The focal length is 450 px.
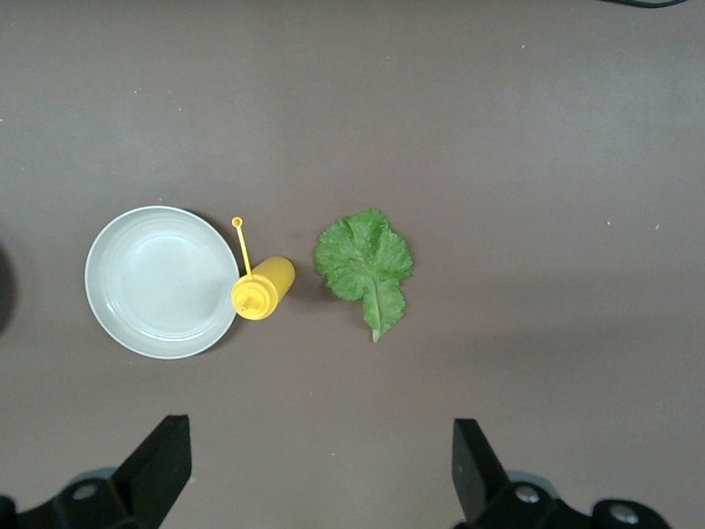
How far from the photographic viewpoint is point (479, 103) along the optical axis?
0.55 metres

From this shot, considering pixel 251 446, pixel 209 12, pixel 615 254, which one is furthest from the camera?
pixel 251 446

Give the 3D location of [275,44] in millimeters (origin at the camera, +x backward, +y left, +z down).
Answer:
(-543, 94, -267)

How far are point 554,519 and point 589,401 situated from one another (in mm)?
605

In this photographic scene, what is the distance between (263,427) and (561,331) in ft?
1.40

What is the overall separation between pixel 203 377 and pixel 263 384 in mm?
83

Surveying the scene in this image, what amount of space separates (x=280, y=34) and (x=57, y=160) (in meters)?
0.32

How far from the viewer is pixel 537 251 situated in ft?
1.91

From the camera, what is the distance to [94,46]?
0.55 metres

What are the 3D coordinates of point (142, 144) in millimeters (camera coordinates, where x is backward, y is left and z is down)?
(-563, 265, -151)

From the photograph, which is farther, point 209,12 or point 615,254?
point 615,254

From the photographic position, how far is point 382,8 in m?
0.54

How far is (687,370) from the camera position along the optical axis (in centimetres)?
60.7

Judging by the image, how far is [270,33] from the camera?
541mm

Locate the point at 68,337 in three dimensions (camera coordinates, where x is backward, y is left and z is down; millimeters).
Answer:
(-604, 383, 98)

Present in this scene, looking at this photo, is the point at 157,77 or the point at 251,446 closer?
the point at 157,77

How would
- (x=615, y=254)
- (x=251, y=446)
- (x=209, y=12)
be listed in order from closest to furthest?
(x=209, y=12)
(x=615, y=254)
(x=251, y=446)

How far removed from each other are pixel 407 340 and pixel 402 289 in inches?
2.77

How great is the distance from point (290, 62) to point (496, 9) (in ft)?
0.84

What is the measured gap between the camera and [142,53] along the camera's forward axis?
546 mm

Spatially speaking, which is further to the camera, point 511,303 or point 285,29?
point 511,303

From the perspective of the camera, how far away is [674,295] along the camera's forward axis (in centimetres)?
59.1

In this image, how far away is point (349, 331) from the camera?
60.0 cm
